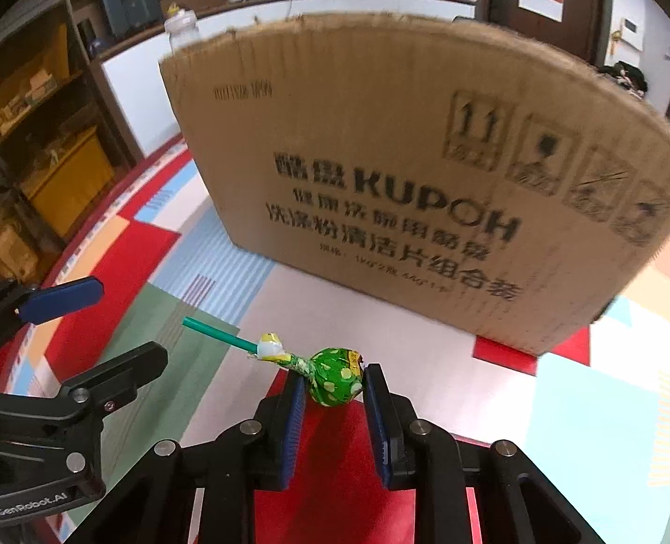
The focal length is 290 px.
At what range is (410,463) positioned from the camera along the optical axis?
0.064 m

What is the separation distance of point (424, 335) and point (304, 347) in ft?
0.236

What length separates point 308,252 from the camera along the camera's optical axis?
170 millimetres

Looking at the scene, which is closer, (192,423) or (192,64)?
(192,64)

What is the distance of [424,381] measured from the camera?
148mm

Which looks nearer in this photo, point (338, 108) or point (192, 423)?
point (338, 108)

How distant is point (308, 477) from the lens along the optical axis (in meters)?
0.122

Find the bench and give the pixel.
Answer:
[588,394]

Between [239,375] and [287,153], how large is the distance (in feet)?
0.415

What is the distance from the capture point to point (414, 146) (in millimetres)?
85

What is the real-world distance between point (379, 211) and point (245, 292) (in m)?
0.118

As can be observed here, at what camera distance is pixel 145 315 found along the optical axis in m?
0.191

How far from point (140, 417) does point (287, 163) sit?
0.181m

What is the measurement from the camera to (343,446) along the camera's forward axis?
0.131 m

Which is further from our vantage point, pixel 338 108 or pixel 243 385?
pixel 243 385

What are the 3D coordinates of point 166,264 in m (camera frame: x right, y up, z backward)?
(-0.145, 0.009, -0.220)

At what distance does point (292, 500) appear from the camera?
11.5 centimetres

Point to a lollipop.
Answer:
[336, 376]

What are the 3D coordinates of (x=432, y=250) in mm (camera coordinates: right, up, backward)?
(42, 10, -120)

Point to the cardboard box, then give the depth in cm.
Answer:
[424, 169], 9.0 cm
